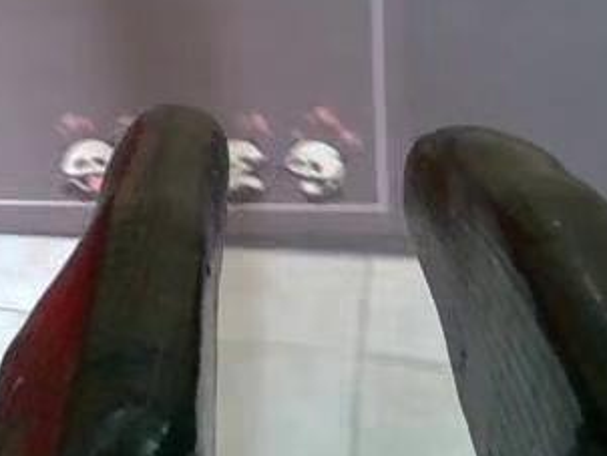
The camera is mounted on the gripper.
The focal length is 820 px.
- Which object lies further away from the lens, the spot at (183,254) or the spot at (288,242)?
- The spot at (288,242).
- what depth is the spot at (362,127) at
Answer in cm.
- 69.5 cm.
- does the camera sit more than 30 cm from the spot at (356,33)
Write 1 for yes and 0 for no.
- 1
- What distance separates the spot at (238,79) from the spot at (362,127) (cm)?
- 11.5 cm.
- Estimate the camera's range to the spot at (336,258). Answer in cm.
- 68.8 cm.
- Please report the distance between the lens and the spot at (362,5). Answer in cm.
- 70.8 cm.
